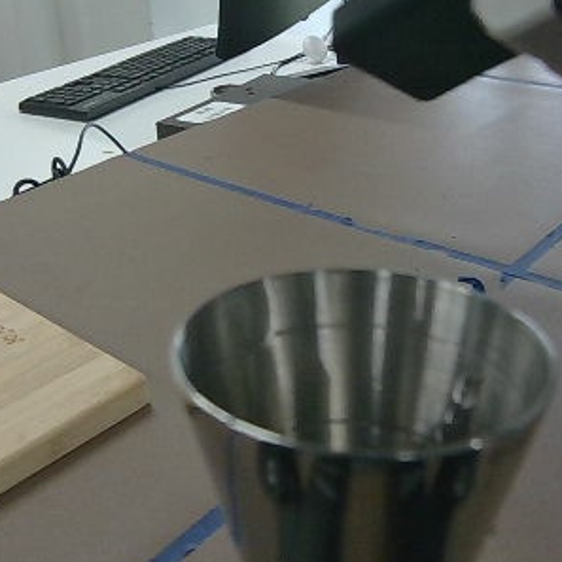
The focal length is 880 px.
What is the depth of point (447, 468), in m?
0.16
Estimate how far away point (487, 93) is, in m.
0.94
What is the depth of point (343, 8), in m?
0.20
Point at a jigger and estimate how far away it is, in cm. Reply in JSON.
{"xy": [360, 436], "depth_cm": 23.6}
